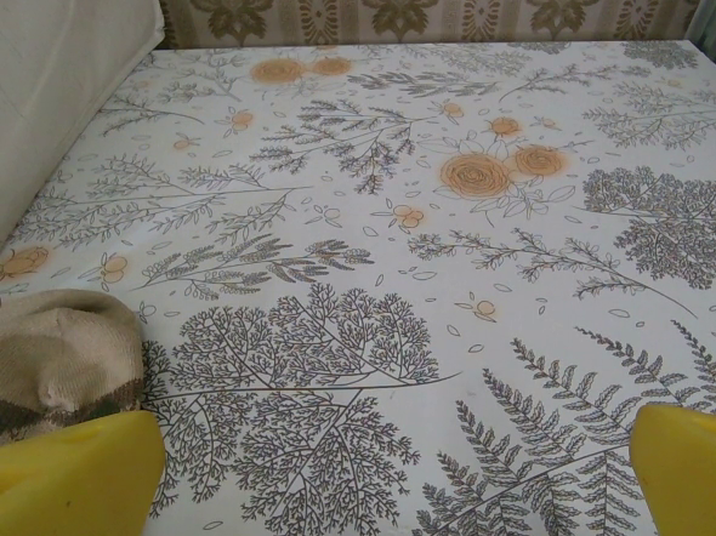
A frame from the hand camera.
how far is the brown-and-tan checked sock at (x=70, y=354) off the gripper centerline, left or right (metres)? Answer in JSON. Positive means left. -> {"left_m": 0.118}
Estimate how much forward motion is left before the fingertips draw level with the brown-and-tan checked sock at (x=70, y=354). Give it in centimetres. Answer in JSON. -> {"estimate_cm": 7.0}
